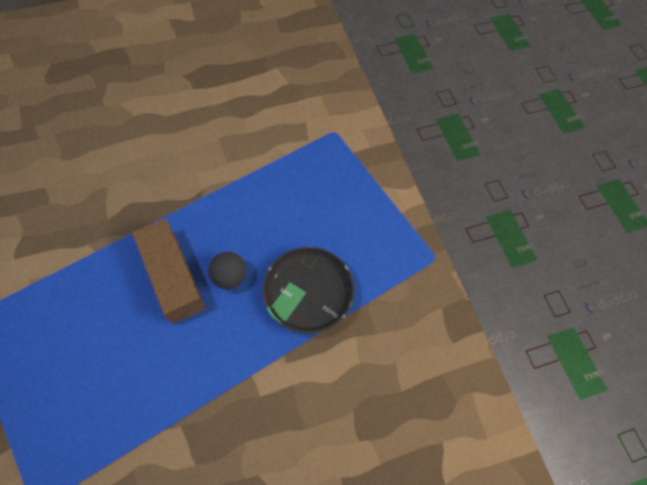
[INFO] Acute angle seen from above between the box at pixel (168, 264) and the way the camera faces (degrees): 30
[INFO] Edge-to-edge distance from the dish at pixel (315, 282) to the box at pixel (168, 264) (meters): 0.06
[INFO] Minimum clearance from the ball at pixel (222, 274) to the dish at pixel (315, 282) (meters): 0.02
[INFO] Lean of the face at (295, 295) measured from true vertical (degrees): 90
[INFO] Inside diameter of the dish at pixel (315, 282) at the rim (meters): 0.09
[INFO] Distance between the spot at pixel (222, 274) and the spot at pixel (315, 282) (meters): 0.10
